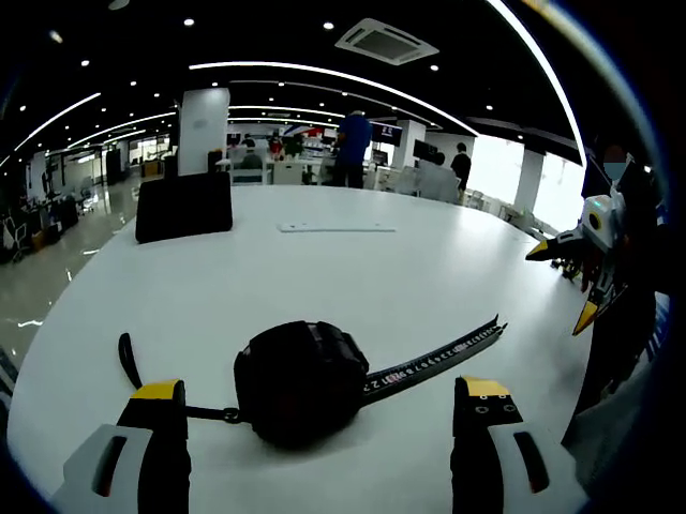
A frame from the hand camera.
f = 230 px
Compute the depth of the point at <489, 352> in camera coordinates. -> The camera is separated from the point at <489, 352> by 0.23 meters.
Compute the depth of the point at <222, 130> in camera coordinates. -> The camera is separated from the point at <222, 130> by 4.39 meters.
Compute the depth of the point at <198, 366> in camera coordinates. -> The camera is separated from the point at <198, 366> by 0.18 meters.
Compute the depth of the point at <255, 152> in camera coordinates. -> The camera is separated from the point at <255, 152> by 2.55 meters.
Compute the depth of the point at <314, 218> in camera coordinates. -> The camera is separated from the point at <314, 218> by 0.58 meters.
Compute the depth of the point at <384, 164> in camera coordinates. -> The camera is separated from the point at <384, 164> by 3.78 meters.
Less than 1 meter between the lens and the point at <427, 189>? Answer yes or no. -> No.
